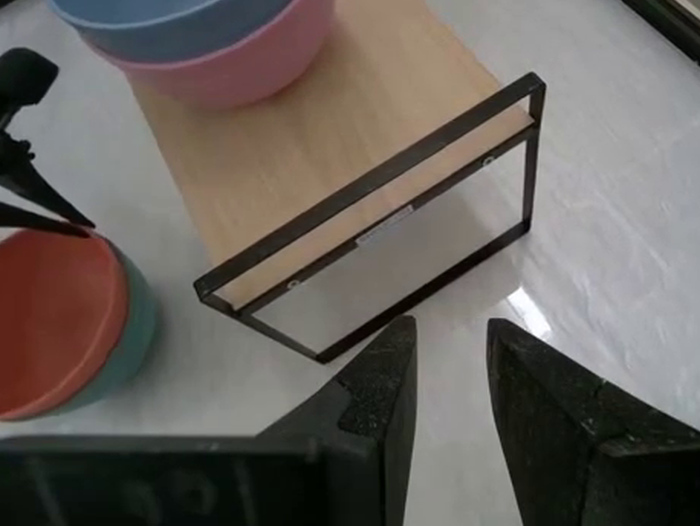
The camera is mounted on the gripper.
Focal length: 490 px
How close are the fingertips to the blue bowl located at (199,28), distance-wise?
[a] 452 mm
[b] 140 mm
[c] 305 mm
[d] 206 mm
d
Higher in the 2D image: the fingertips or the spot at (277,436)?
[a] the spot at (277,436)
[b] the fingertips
b
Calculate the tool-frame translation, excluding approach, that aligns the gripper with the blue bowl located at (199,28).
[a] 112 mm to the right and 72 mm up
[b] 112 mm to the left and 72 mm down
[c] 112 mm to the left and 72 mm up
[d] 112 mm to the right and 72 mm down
c
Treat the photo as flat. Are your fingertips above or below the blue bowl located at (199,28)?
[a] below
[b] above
a
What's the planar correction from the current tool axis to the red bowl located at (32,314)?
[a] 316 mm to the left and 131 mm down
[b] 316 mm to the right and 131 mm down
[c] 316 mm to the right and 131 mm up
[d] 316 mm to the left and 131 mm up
a
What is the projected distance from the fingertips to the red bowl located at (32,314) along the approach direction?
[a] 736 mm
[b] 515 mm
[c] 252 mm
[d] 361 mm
c
